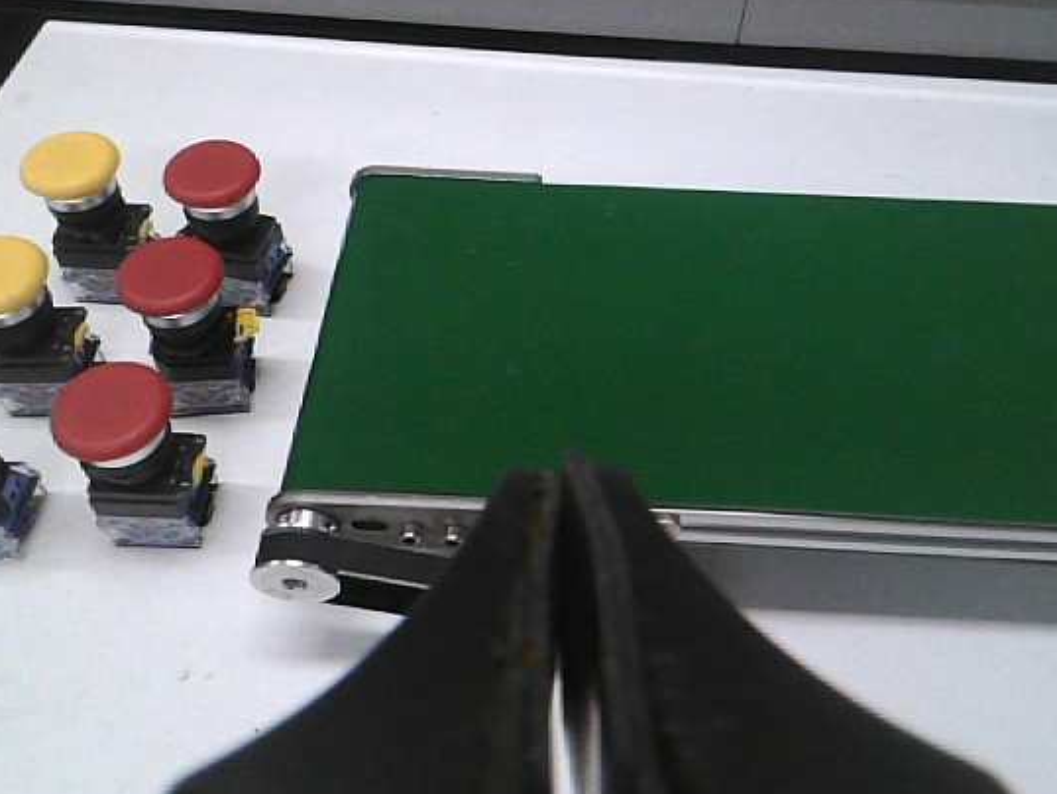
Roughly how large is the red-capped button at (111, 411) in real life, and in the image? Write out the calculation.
Actual size ≈ 3.6 cm
Endpoints: (54, 411), (169, 411)
Apparent size = 169 - 54 = 115 px
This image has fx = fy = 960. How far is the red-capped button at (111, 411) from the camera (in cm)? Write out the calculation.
Depth = focal length · actual size / apparent size = 960 · 3.6 / 115 = 30.1 cm
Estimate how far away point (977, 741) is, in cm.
33.1
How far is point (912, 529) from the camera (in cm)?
30.9
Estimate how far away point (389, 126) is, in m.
0.528
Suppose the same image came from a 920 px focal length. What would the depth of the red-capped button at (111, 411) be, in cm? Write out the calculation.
Depth = focal length · actual size / apparent size = 920 · 3.6 / 115 = 28.8 cm
